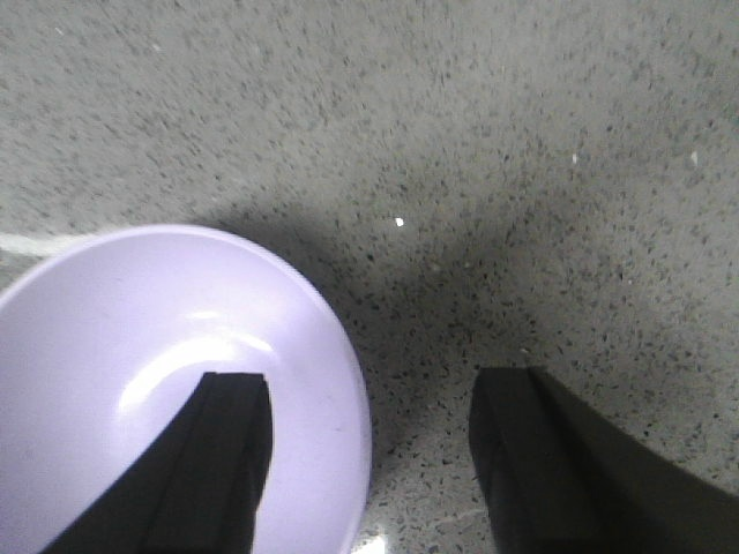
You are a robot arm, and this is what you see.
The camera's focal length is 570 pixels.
**Distance, the surface at (32,531) to the surface at (74,447)?
[A] 2.3 in
[B] 0.6 in
[C] 1.1 in**
[C]

**Distance, the surface at (708,234) to the surface at (564,103)?
[A] 1.8 in
[B] 5.2 in
[C] 3.1 in**
[C]

**Distance, the surface at (86,298) to the surface at (513,327)?
[A] 11.0 in
[B] 6.1 in**
[B]

**The surface at (708,234) is how far from the camera?
[A] 4.8 in
[B] 8.9 in**
[B]

**What's the camera depth reading for the surface at (561,329)?
[A] 22.2 in
[B] 13.9 in
[C] 5.4 in
[D] 8.7 in**
[D]

**Is the surface at (564,103) set back farther from the camera than the surface at (74,447)?
[A] No
[B] Yes**
[B]

